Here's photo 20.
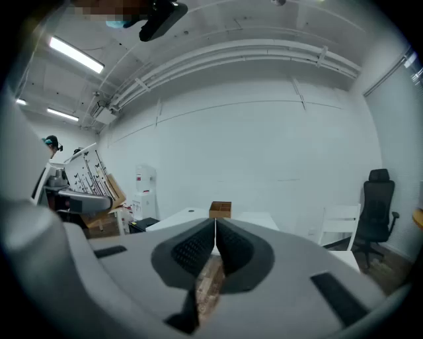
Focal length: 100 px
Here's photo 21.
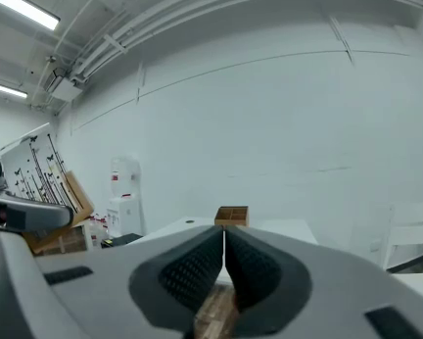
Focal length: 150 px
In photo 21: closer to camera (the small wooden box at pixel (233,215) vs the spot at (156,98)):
the small wooden box at pixel (233,215)
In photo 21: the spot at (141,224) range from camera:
1.67 metres
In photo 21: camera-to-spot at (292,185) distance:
1.09 metres
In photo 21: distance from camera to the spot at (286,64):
1.09 metres
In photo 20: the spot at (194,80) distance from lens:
1.62 metres
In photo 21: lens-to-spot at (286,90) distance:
1.10 metres
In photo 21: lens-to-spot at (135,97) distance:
1.82 metres
